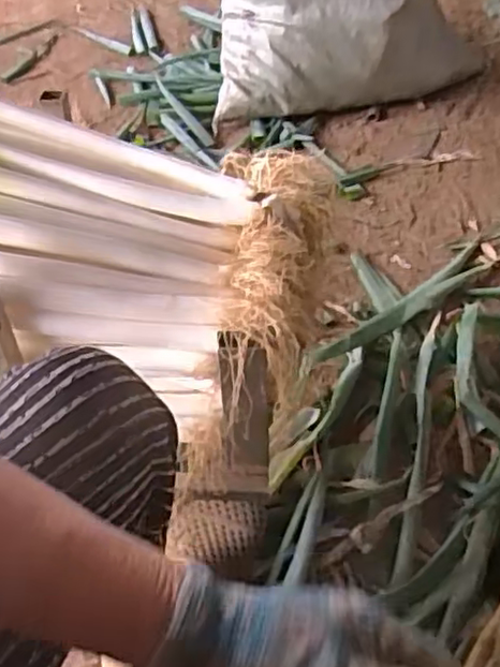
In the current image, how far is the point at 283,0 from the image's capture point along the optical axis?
1.33 meters

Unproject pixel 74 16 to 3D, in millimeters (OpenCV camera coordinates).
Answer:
(-473, -850, 1832)

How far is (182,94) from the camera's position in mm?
1516

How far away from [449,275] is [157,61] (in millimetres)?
919

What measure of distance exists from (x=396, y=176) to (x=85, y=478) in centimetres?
106.7

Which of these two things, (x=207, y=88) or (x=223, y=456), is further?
(x=207, y=88)

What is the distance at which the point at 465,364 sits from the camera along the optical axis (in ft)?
3.11

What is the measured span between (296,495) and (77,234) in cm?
42.5

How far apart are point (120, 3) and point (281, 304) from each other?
1.60 metres

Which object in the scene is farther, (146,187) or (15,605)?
(146,187)

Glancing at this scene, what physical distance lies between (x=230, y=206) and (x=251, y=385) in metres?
0.19

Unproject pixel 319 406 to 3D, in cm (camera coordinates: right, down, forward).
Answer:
(8.8, 9.5, 94.0)

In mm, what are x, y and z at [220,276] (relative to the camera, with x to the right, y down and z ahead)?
(-28, -52, 624)

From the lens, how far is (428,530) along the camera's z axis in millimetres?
834

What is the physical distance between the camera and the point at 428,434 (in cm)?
89.6

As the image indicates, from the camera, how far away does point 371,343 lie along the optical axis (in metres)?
1.01

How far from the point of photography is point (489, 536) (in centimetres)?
76.5

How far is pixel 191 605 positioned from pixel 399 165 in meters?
1.17

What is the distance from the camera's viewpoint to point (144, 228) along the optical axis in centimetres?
63.6

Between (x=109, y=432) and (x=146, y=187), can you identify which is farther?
(x=146, y=187)

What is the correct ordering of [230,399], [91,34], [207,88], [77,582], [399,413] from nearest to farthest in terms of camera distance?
1. [77,582]
2. [230,399]
3. [399,413]
4. [207,88]
5. [91,34]

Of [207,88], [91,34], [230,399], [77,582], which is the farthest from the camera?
[91,34]

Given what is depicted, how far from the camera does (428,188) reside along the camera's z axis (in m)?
1.30
